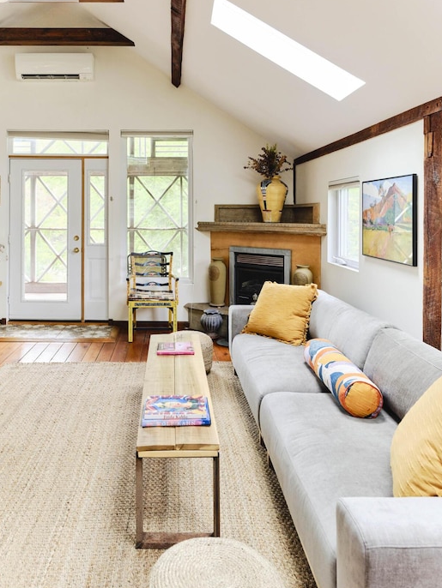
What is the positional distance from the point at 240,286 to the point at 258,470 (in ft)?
10.6

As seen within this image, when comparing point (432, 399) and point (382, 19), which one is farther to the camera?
point (382, 19)

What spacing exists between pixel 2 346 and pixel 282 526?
376cm

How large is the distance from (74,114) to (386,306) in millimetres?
4129

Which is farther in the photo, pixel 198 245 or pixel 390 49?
pixel 198 245

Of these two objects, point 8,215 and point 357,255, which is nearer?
point 357,255

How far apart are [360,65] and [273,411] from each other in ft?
6.43

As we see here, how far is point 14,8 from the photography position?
4.98 metres

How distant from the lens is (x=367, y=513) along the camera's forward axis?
4.16 ft

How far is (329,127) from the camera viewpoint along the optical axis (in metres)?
4.12

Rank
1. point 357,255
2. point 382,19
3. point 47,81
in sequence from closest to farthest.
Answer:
point 382,19
point 357,255
point 47,81

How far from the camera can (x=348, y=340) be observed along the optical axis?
2.94m

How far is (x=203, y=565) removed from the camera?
147 centimetres

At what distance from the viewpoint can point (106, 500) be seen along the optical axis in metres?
2.33

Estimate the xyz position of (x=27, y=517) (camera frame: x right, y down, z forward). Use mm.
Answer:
(-828, 956, 2183)

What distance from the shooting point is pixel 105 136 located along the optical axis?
5792 millimetres

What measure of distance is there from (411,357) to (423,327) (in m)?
0.68

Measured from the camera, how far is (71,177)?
19.1 ft

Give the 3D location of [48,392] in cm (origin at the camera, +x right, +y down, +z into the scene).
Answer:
(-126, 72, 370)

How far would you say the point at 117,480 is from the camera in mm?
2500

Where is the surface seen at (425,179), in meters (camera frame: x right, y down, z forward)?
(1.10, -0.62, 2.79)

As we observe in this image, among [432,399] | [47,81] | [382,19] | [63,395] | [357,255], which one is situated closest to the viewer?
[432,399]

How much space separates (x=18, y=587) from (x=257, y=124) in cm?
467
